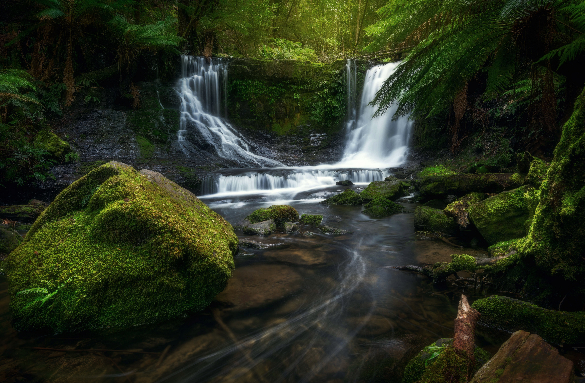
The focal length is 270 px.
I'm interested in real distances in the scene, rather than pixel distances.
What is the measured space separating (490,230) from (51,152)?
11.7 m

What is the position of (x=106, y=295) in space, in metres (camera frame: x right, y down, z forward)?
(-1.67, 0.94, 2.46)

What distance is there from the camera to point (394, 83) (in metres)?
2.92

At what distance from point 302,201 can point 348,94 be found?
998 centimetres

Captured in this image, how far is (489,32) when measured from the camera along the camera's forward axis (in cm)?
250

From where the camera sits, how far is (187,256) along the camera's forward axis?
8.90 ft

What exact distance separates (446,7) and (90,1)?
12344 millimetres

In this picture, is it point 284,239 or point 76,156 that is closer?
point 284,239

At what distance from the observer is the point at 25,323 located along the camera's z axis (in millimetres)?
2363

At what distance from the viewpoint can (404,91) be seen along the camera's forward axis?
335 cm

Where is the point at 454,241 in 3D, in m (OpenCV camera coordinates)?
(2.79, 0.85, 4.72)

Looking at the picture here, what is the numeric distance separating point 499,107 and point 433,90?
8374 millimetres

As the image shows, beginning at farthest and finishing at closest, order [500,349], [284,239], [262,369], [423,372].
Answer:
[284,239] > [262,369] > [423,372] > [500,349]

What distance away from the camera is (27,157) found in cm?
740

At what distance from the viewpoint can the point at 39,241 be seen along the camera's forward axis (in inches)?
109

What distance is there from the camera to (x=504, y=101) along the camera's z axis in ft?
30.6

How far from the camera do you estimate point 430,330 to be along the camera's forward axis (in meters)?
2.52

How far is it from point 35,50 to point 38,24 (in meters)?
1.41

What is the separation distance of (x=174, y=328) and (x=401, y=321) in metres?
2.15

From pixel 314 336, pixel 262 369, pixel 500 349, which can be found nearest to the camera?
pixel 500 349

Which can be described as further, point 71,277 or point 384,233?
point 384,233

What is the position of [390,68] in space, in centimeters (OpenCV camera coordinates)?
(535, -672, 1499)

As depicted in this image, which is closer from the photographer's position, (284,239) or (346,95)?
(284,239)
